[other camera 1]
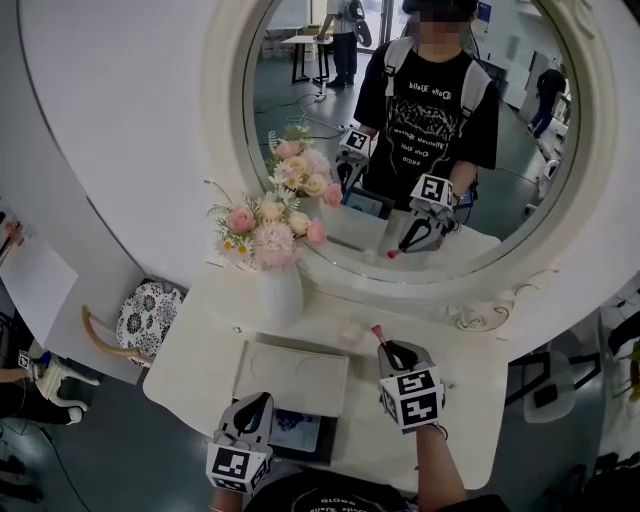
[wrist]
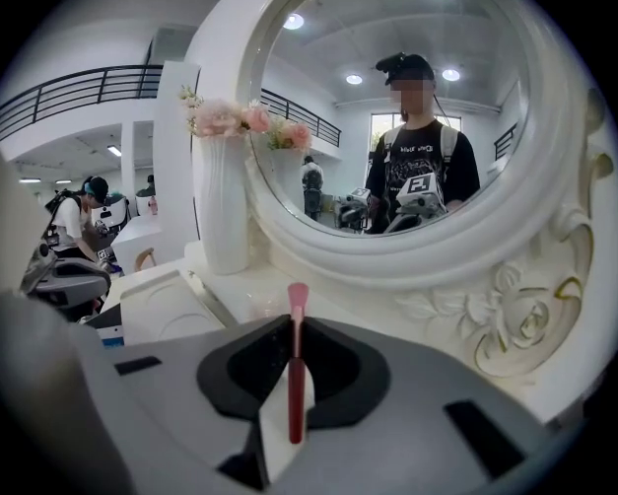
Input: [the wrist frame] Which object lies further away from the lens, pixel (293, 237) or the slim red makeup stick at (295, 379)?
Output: pixel (293, 237)
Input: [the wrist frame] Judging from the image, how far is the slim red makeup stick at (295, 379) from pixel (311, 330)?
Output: 43 mm
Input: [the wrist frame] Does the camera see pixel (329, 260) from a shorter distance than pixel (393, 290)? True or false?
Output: false
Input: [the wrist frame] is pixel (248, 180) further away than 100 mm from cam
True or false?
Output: true
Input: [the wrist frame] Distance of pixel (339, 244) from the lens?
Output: 177 mm
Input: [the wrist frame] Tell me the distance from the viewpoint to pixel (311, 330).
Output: 89 mm
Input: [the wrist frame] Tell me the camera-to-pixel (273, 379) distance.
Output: 78 mm
